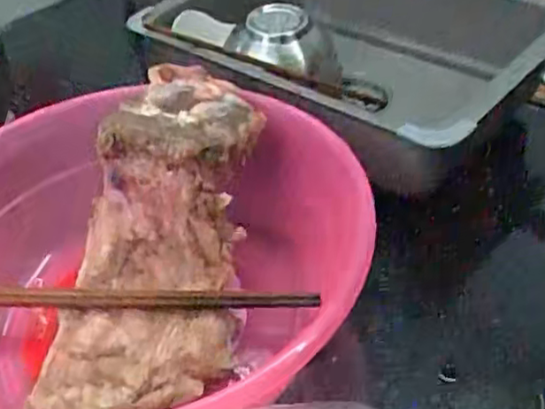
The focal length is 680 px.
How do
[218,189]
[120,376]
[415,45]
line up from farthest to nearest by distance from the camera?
1. [415,45]
2. [218,189]
3. [120,376]

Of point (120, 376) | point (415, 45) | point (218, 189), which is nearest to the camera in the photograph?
point (120, 376)

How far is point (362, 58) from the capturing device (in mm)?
714

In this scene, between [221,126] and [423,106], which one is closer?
[221,126]

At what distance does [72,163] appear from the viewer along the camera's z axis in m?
0.515

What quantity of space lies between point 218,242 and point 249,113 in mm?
97

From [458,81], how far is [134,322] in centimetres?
44.0

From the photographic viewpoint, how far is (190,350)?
449 mm

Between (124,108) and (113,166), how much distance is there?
43 millimetres

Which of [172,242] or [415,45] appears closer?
[172,242]

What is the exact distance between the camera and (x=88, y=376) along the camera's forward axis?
1.449ft

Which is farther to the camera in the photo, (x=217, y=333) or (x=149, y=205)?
(x=149, y=205)

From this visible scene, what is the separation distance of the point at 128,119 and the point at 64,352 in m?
0.165

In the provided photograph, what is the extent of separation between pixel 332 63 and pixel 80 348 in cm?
39.8

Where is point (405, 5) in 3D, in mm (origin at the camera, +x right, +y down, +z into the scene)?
(134, -201, 691)

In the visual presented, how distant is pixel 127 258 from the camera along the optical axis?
506mm

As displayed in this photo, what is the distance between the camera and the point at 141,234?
1.711 ft

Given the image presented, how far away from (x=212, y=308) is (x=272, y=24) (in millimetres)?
320

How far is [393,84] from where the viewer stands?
718 millimetres

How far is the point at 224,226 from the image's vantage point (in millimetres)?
495

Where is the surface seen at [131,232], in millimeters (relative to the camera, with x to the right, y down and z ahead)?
(-108, 21, 525)

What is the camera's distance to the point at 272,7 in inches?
25.85

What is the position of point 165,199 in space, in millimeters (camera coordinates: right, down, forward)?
(-80, -4, 511)
